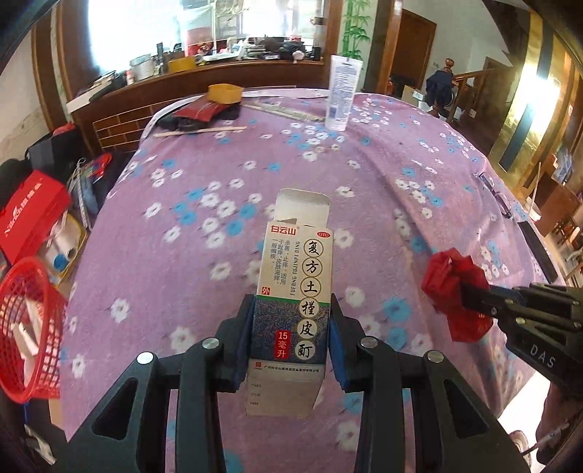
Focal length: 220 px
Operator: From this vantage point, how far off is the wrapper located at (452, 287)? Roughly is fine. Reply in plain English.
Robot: I'd estimate 12 cm.
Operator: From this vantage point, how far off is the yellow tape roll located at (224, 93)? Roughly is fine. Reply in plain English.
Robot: I'd estimate 37 cm.
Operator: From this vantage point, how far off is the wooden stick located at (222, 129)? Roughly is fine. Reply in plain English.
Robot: I'd estimate 39 cm.
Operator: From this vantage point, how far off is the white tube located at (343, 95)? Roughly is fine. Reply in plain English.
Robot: I'd estimate 36 cm.
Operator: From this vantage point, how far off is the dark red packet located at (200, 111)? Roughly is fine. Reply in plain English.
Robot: I'd estimate 35 cm.
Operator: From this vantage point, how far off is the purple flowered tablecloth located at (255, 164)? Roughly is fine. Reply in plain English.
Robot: I'd estimate 32 cm.
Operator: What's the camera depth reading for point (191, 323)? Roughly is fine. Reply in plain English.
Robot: 17 cm, roughly.
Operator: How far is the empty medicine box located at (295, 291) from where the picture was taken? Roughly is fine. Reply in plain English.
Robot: That's 10 cm.
